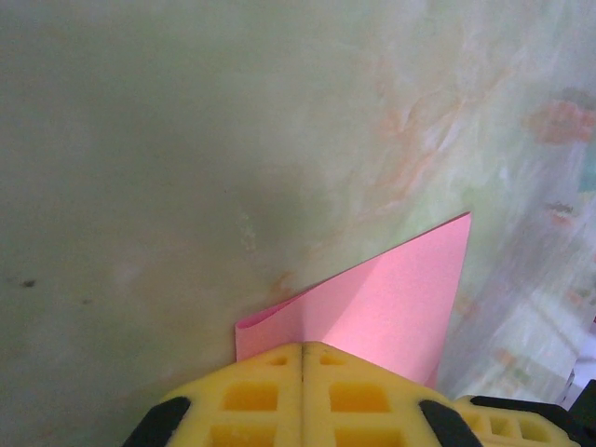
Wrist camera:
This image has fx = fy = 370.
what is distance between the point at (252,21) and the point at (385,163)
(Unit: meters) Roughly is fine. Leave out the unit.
0.05
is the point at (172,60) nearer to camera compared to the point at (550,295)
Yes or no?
Yes.
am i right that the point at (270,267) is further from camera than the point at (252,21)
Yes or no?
Yes.
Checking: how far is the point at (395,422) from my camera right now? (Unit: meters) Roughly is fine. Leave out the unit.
0.06
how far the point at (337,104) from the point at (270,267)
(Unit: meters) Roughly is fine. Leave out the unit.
0.04
